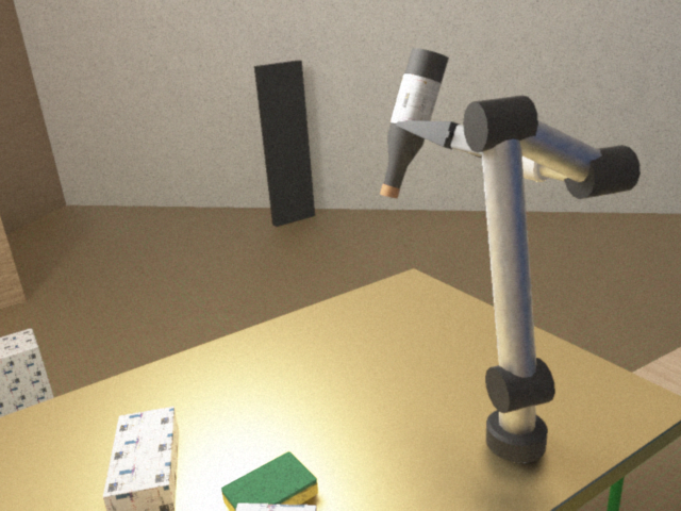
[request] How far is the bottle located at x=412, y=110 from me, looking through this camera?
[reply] 92.0 centimetres
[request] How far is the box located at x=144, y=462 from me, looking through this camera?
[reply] 73.3 centimetres
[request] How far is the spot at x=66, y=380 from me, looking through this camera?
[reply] 235.9 centimetres
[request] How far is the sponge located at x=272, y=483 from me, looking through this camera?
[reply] 71.7 centimetres
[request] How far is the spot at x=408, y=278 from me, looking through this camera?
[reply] 127.7 centimetres
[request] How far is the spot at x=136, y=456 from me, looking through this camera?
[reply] 74.5 centimetres
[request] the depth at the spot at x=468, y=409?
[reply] 86.5 centimetres
